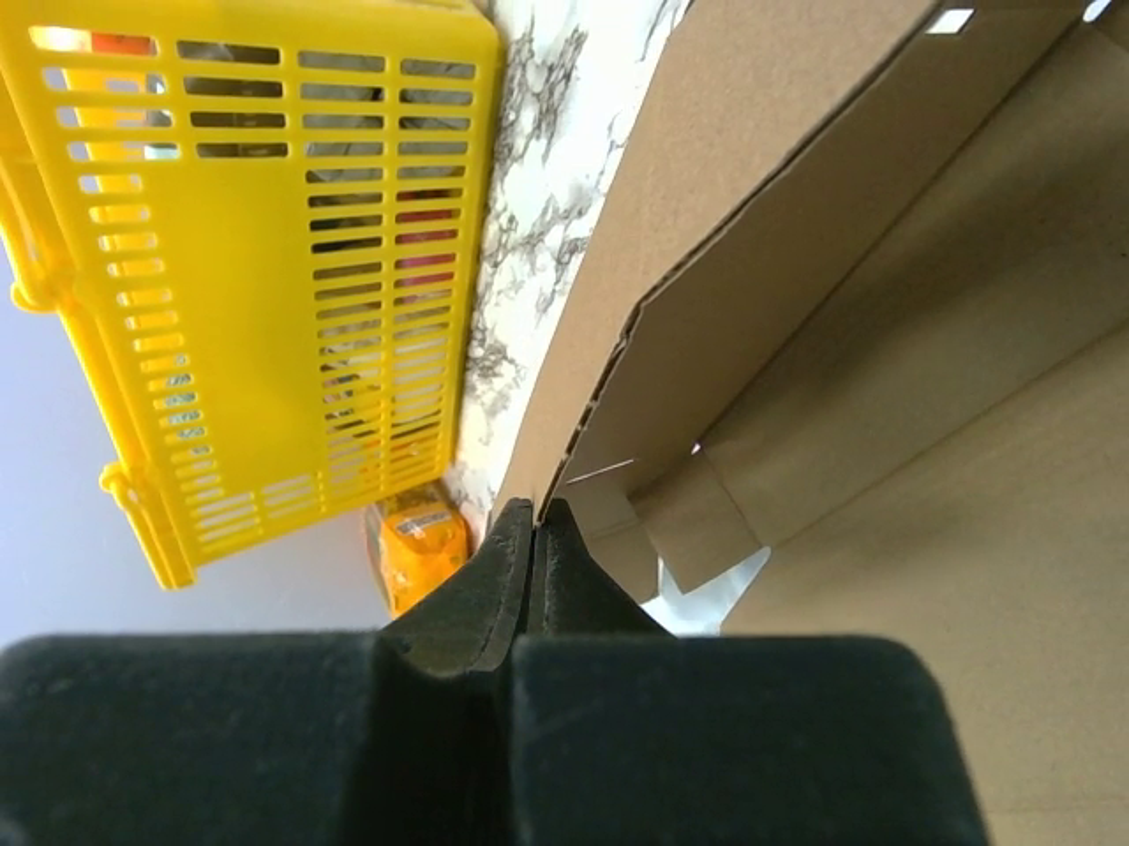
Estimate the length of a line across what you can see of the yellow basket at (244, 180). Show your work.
Real size ≈ 24.9 cm
Edges: (13, 293), (470, 293)
Apparent size = 470 - 13 = 457 px
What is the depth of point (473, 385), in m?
0.53
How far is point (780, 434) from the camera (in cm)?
23.3
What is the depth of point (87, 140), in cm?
29.4
